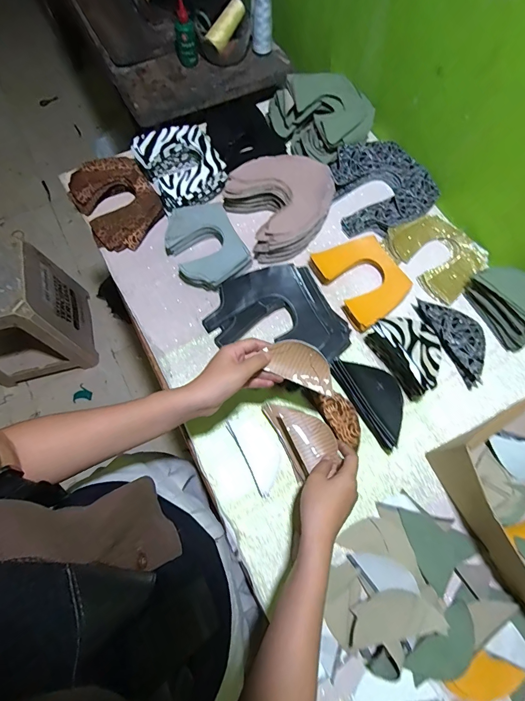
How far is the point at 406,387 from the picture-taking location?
1.822 feet

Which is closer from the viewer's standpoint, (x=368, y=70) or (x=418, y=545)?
(x=418, y=545)

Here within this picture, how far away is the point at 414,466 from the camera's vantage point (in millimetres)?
520

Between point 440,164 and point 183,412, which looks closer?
point 183,412

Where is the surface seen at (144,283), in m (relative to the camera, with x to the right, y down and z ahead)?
(-0.208, -0.117, 0.625)

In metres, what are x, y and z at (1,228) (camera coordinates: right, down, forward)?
(-1.098, -0.514, 1.493)

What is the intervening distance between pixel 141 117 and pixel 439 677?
1064mm

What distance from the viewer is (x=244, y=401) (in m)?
0.552

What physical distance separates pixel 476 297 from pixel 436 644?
0.505 meters

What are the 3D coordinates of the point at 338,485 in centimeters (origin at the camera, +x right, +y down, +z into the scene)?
(8.8, 15.7, 41.1)

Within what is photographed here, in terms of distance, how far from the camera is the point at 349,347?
0.588 meters

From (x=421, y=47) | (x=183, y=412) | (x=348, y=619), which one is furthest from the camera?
(x=421, y=47)

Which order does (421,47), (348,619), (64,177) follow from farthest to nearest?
(64,177), (421,47), (348,619)

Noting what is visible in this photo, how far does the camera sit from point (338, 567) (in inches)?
18.59

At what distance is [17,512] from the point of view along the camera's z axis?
236 millimetres

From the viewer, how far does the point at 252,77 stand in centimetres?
80.0

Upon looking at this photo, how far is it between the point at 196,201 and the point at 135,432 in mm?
440

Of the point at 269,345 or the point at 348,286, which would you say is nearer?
the point at 269,345

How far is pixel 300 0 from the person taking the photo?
0.766 meters

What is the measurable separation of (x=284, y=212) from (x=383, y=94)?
0.330 m

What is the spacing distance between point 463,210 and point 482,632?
633 millimetres

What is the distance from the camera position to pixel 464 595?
454 mm

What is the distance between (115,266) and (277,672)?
0.608m
